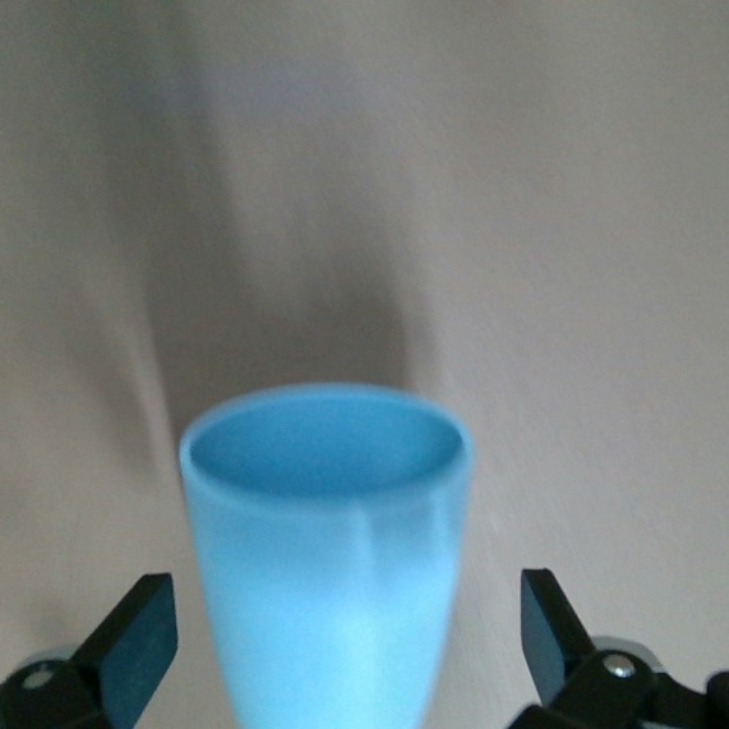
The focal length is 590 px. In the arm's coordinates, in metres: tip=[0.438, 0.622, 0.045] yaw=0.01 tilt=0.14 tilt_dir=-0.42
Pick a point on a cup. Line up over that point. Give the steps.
Cup: pixel (328, 489)
Spot straight below the gripper: (349, 580)
Gap right in the image ≈ -0.004 m
Gap up in the image ≈ 0.016 m
Image right, in the arm's axes = (cos(yaw), sin(yaw)) = (cos(0.01), sin(0.01)) = (1.000, 0.010)
Image up, in the arm's axes = (-sin(yaw), cos(yaw)) = (-0.010, 1.000)
Move = gap right × image right + gap up × image up = -0.004 × (1.000, 0.010) + 0.016 × (-0.010, 1.000) = (-0.004, 0.016) m
Goal = tip + move = (0.438, 0.622) + (-0.004, 0.016) = (0.434, 0.638) m
Distance to move = √((-0.004)² + 0.016²) = 0.016 m
Lined up already (within 0.02 m)? 0.016 < 0.02, so yes
